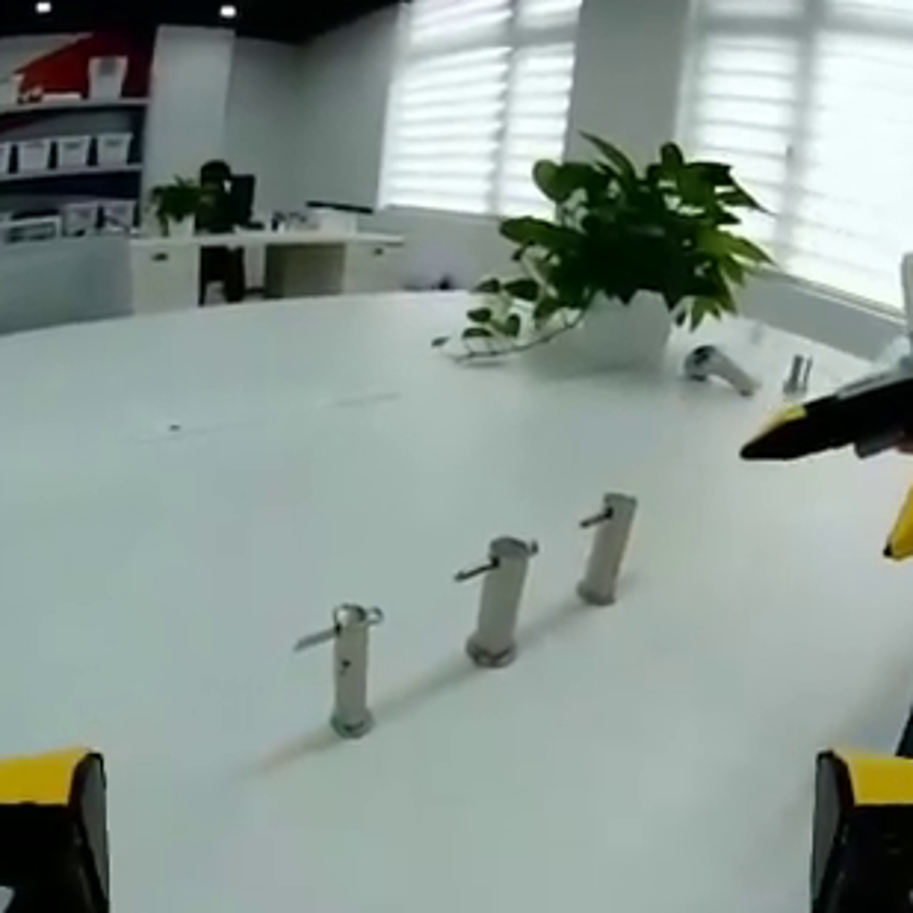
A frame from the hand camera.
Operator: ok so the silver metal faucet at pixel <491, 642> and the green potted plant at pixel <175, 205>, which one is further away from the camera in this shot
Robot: the green potted plant
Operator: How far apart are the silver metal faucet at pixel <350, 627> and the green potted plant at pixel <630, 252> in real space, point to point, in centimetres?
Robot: roughly 75.2 centimetres
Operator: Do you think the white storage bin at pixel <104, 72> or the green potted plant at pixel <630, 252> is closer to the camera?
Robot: the green potted plant
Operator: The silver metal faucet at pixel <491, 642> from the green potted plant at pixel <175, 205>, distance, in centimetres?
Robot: roughly 344.2 centimetres
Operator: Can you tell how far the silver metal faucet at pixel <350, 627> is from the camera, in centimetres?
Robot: roughly 22.9 centimetres
